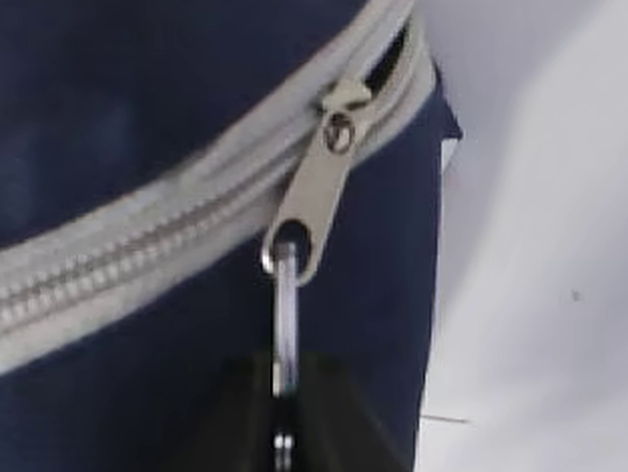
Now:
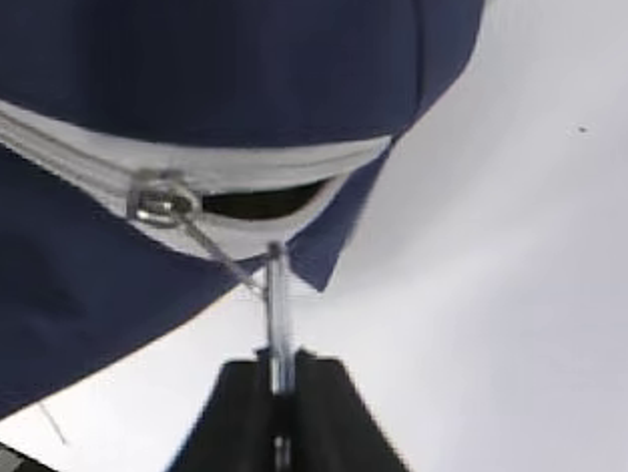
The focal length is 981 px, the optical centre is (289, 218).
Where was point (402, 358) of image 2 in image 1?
out of view
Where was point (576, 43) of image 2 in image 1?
[607, 207]
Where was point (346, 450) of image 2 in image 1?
on the gripper
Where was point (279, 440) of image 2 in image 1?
on the gripper
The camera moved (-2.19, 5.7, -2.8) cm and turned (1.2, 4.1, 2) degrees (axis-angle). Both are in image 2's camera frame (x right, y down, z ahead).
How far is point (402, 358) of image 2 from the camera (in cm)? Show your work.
Match in image 1: out of view, so can't triangulate
Estimated depth ≈ 33.4 cm
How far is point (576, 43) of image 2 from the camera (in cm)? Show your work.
Match in image 1: (607, 207)
Lens distortion: small
Without the rotation = (607, 207) rotated by (-1.2, -4.1, -2) degrees = (531, 218)
Shift in y = 218 − 43 = 175 px
Pixels from centre = 218 − 218 = 0 px
Depth = (focal length × move down − pixels from centre × move ahead) ÷ shift = (981 × 5.7 − 0 × (-2.8)) ÷ 175 = (5591.7 − 0) ÷ 175 = 5591.7 ÷ 175 = 32.0 cm
